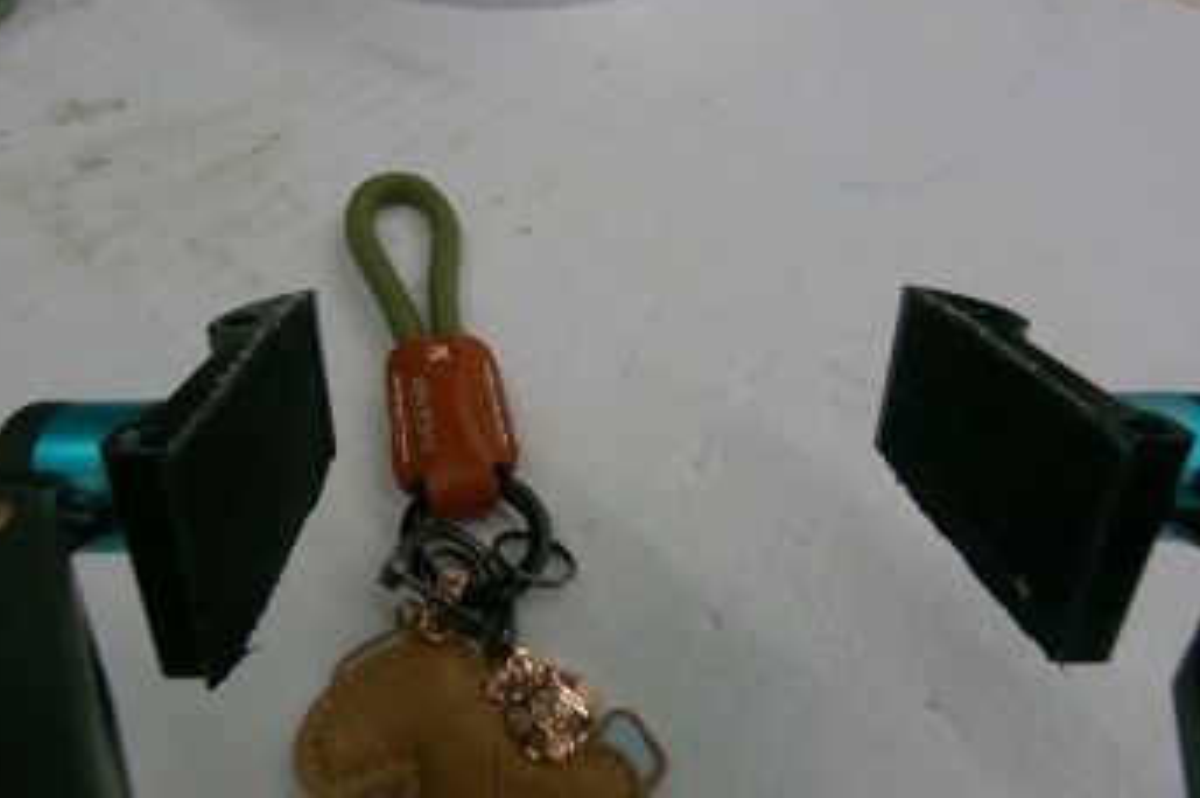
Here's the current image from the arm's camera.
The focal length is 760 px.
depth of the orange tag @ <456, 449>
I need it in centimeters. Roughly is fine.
About 14 centimeters.
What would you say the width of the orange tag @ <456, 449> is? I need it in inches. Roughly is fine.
About 1 inch.
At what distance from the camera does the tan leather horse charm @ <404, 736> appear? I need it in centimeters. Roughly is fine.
About 11 centimeters.
